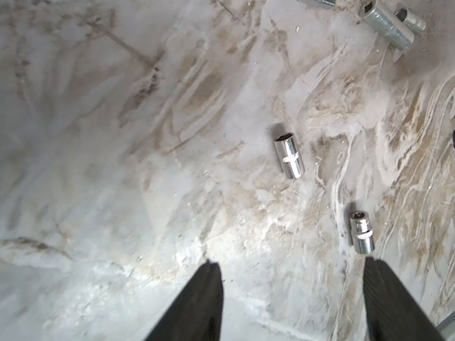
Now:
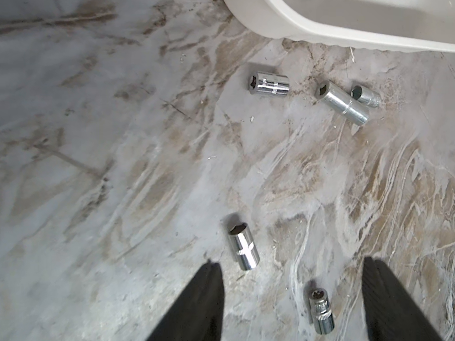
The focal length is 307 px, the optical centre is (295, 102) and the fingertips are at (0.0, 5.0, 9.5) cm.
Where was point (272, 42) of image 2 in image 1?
out of view
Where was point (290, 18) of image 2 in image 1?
out of view
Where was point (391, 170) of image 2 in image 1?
[431, 104]
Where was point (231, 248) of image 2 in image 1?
[277, 156]
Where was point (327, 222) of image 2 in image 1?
[367, 146]
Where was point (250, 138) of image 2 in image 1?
[296, 49]
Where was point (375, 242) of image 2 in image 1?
[413, 174]
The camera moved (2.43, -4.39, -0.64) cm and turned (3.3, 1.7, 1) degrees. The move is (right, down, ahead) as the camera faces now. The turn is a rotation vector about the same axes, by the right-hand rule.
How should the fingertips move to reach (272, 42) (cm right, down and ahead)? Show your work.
Same point in image 1: out of view, so can't triangulate
Depth ≈ 22.2 cm
Right of the camera ≈ -1.6 cm
Down from the camera ≈ -4.1 cm
From the fingertips = (right, down, depth) - fingertips = (-1.6, -4.1, 22.2) - (0.0, 5.0, 9.5) = (-1.6, -9.1, 12.7) cm
Would the fingertips close on that exact spot? no
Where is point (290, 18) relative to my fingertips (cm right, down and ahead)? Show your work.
Same point in image 1: out of view, so can't triangulate
Depth ≈ 15.2 cm
Right of the camera ≈ -0.2 cm
Down from the camera ≈ -3.9 cm
From the fingertips = (right, down, depth) - fingertips = (-0.2, -3.9, 15.2) - (0.0, 5.0, 9.5) = (-0.2, -8.9, 5.7) cm
Would the fingertips close on that exact spot? no
